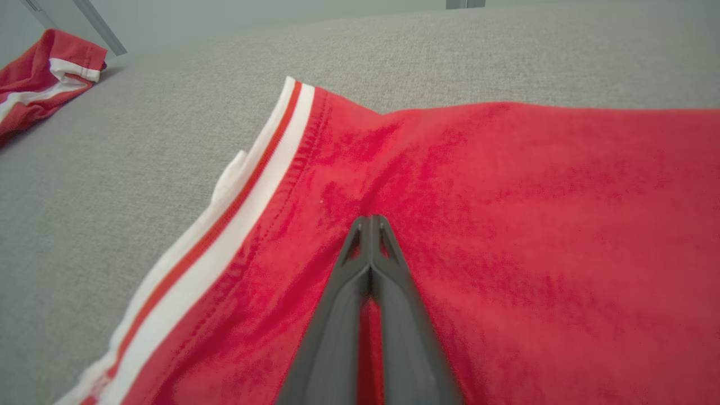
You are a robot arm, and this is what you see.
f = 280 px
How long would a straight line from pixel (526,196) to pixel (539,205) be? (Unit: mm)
6
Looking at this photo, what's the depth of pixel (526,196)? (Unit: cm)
10.8
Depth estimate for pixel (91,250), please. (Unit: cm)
14.6
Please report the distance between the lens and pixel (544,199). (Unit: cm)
10.7
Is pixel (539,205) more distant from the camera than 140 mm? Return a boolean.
false
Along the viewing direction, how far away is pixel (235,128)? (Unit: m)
0.185
